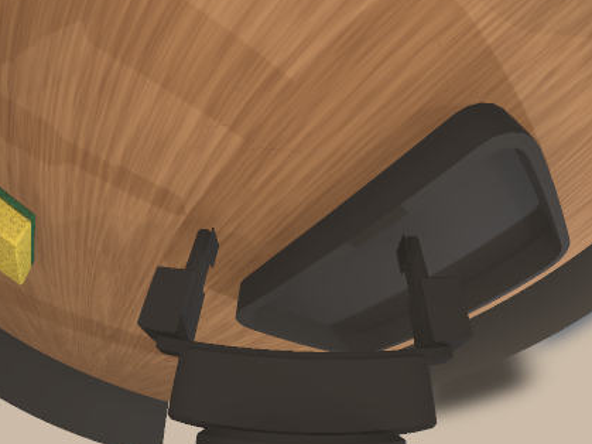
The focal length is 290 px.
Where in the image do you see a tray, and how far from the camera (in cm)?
(452, 231), 15.2 cm

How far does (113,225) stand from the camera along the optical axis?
16.3 centimetres

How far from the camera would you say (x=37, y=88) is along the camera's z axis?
0.307 ft

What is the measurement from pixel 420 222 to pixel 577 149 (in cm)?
10.6

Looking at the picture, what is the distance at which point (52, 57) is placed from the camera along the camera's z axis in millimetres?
84

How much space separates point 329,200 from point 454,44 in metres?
0.090

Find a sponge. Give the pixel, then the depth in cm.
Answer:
(0, 228), 13.3 cm

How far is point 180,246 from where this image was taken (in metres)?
0.174

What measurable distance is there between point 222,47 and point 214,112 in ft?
0.090

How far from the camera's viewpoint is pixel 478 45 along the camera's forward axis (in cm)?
8.1

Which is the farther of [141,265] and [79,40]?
[141,265]

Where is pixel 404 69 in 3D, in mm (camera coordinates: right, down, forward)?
(40, -55, 93)

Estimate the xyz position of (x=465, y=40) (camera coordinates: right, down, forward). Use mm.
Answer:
(62, -66, 80)

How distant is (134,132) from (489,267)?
236 millimetres

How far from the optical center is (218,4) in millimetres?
78

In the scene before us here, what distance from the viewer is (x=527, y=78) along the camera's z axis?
3.38 inches

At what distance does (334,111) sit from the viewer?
10.7 centimetres

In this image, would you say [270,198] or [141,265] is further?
[141,265]
